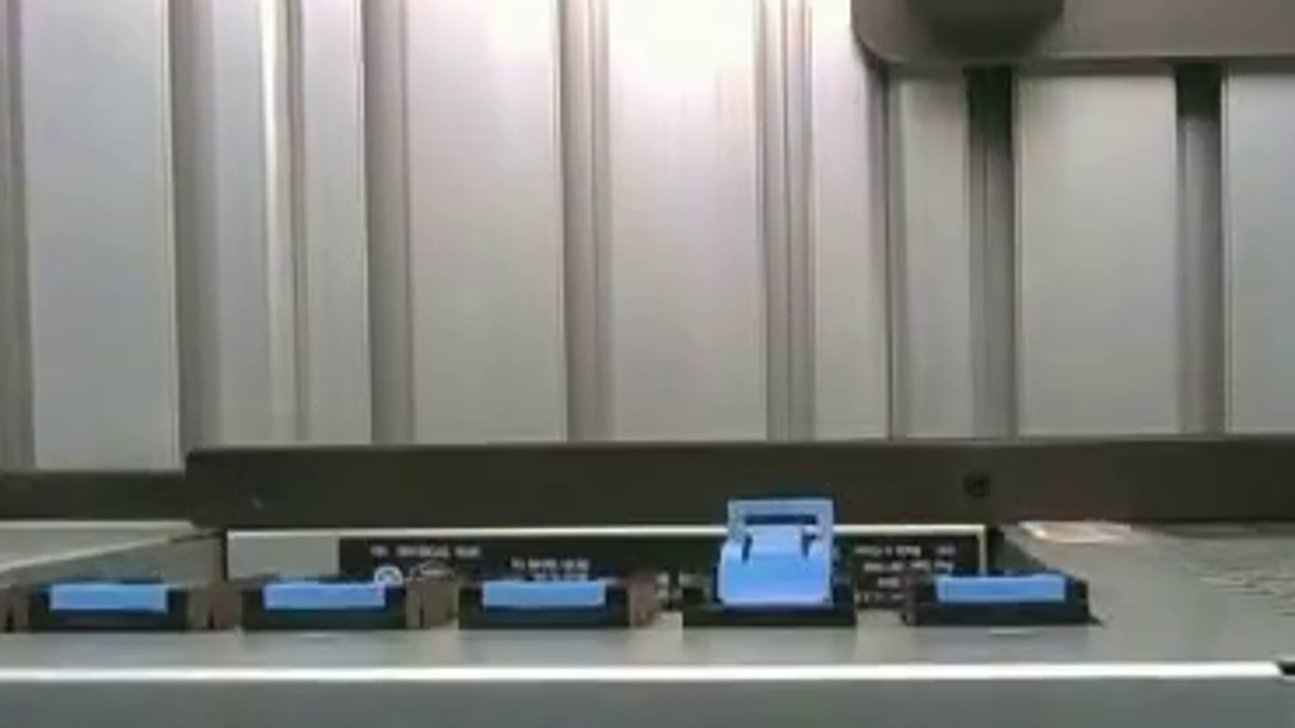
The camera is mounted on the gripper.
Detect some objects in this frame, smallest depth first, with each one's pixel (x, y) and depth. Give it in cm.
blue latch: [950, 589], 12.2 cm
blue latch: [554, 593], 12.3 cm
blue latch: [278, 596], 12.4 cm
blue latch: [71, 596], 12.5 cm
blue latch: [775, 554], 13.5 cm
grey plastic panel: [1097, 183], 26.3 cm

